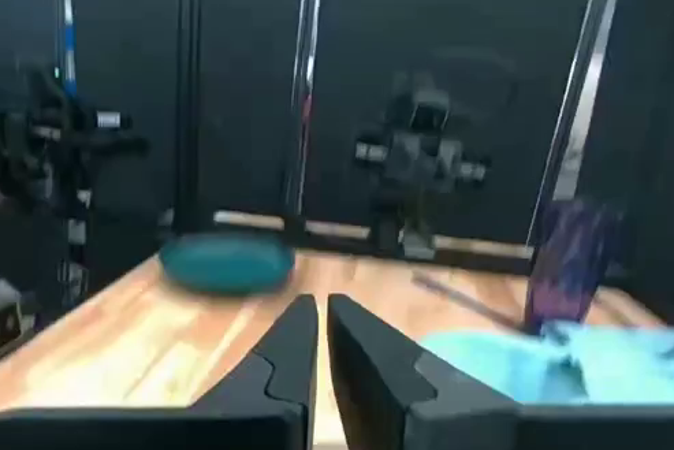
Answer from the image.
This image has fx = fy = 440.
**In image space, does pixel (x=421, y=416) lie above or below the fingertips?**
Below.

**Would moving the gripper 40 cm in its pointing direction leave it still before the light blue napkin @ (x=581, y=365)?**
No.

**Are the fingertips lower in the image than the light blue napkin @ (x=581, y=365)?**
No.

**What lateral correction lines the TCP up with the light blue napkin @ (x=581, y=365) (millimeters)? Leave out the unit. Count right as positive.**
+267

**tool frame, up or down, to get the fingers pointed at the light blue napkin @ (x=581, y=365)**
down

